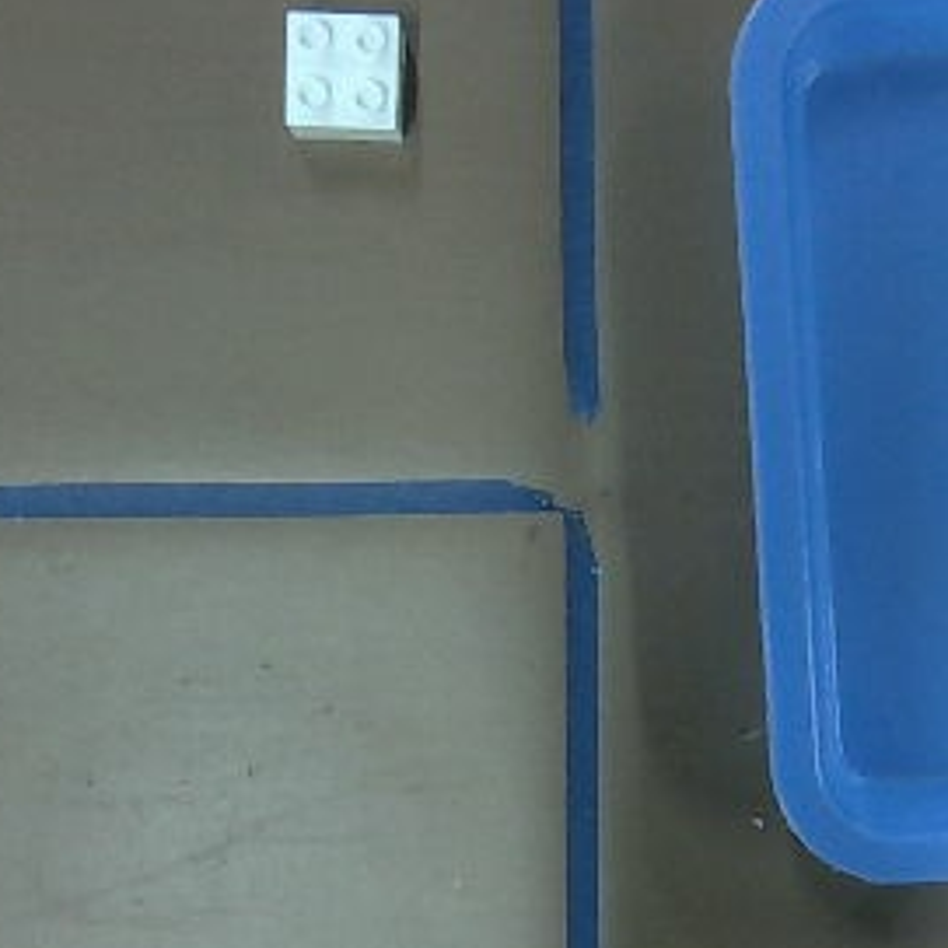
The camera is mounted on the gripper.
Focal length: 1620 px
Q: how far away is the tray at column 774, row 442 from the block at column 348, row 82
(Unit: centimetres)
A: 16.3 centimetres
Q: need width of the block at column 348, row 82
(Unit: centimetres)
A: 3.7 centimetres
